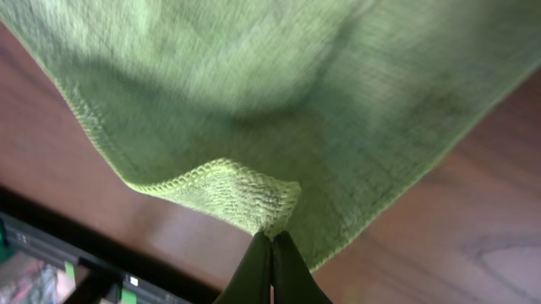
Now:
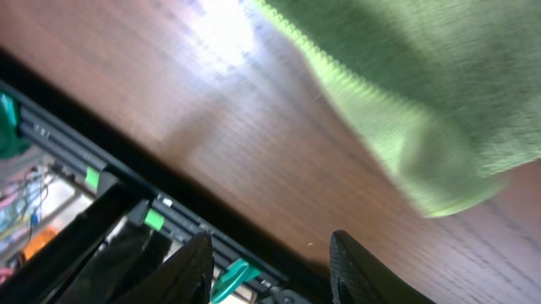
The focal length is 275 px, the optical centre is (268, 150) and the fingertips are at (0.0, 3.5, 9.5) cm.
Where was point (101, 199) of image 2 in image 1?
[76, 291]
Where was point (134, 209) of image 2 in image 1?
[109, 293]
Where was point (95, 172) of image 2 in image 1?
[71, 267]
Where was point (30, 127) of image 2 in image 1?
[13, 236]
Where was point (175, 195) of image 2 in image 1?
[139, 274]
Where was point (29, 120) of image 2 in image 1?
[11, 231]
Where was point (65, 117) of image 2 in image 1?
[39, 224]
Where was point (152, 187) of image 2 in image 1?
[119, 270]
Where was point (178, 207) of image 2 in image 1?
[144, 284]
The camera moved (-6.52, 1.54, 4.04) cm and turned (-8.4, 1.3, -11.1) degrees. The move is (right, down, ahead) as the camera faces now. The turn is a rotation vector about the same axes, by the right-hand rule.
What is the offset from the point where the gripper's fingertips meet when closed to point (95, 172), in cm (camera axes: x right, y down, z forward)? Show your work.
In image 1: (71, 267)
Lens distortion: small
Corrected for the turn = (71, 267) rotated by (8.4, -1.3, 11.1) degrees = (55, 185)
Shift in x = 55 - 95 = -40 px
Pixels from centre = 55 - 268 = -213 px
Depth = (focal length × move right - pixels from centre × move ahead) / shift = (275 × (-6.52) - (-213) × 4.04) / (-40) = (-1793 - (-860.52)) / (-40) = -932.48 / (-40) = 23.3 cm
Right of the camera = (x - centre x) × depth / focal length = (95 - 268) × 23.3 / 275 = -14.7 cm
Down from the camera = (y - centre y) × depth / focal length = (172 - 150) × 23.3 / 275 = 1.9 cm
From the fingertips = (right, down, depth) - fingertips = (-14.7, 1.9, 23.3) - (0.0, 3.5, 9.5) = (-14.7, -1.6, 13.8) cm
Between the fingers? no
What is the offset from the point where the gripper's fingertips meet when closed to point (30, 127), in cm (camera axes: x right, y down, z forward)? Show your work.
In image 1: (13, 236)
Lens distortion: small
Corrected for the turn = (13, 236) rotated by (8.4, -1.3, 11.1) degrees = (-1, 144)
Shift in x = -1 - 30 = -31 px
Pixels from centre = -1 - 268 = -269 px
Depth = (focal length × move right - pixels from centre × move ahead) / shift = (275 × (-6.52) - (-269) × 4.04) / (-31) = (-1793 - (-1086.76)) / (-31) = -706.24 / (-31) = 22.8 cm
Right of the camera ≈ -20.0 cm
Down from the camera ≈ -2.0 cm
From the fingertips = (right, down, depth) - fingertips = (-20.0, -2.0, 22.8) - (0.0, 3.5, 9.5) = (-20.0, -5.5, 13.3) cm
Between the fingers? no
